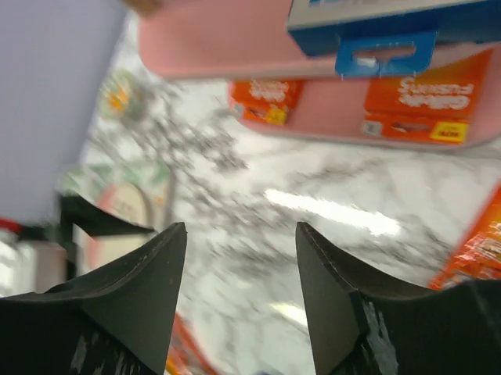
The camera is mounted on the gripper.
**If you push the orange pack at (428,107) toward the centre of the photo, on which side of it are you, right or left?**
right

**Scanning the image from right to left, would you reach the orange pack after or before the gripper?**
before

